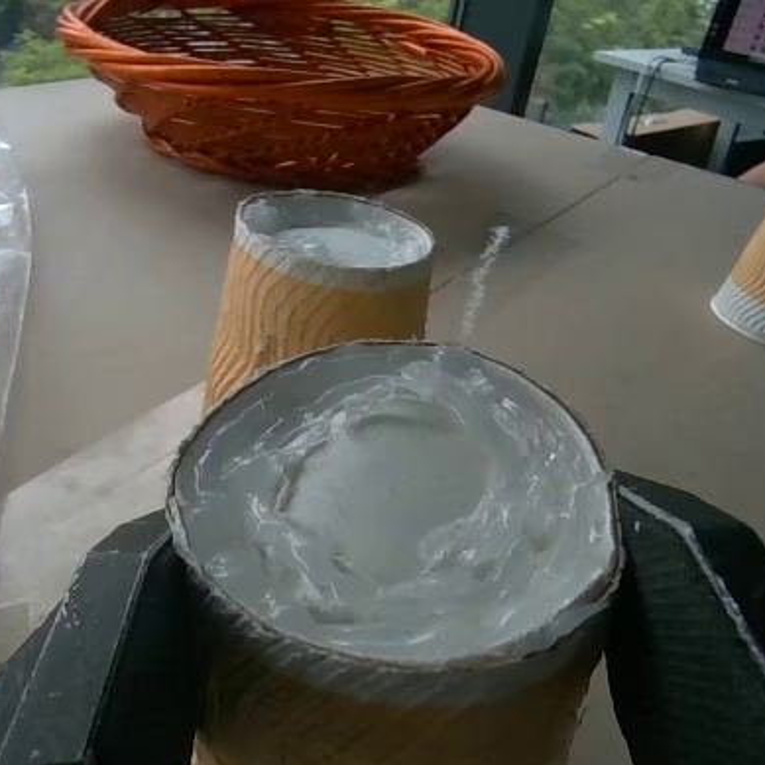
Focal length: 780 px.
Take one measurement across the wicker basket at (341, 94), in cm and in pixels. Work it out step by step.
Physical size ≈ 19.8 cm
Endpoints: (117, 94), (488, 94)
Size in the image = 488 − 117 = 371 px
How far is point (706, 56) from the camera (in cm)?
125.7
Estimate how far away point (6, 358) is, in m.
0.268
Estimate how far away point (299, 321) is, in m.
0.184
